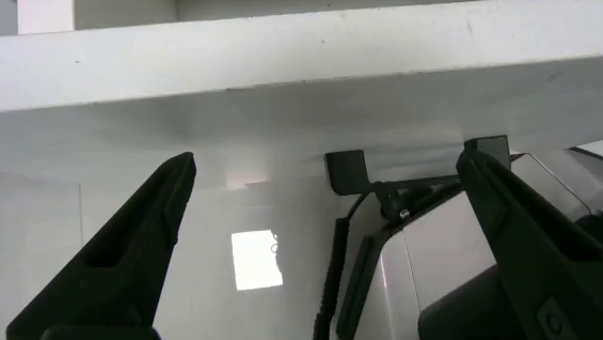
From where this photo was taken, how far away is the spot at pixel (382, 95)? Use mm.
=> approximately 108 millimeters
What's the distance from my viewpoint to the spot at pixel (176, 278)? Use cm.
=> approximately 55.9 centimeters
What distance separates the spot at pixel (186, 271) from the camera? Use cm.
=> approximately 56.3 centimeters
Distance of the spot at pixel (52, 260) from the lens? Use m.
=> approximately 0.545 meters
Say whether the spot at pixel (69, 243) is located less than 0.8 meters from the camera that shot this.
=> yes
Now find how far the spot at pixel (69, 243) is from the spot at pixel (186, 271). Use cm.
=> approximately 18.5 centimeters
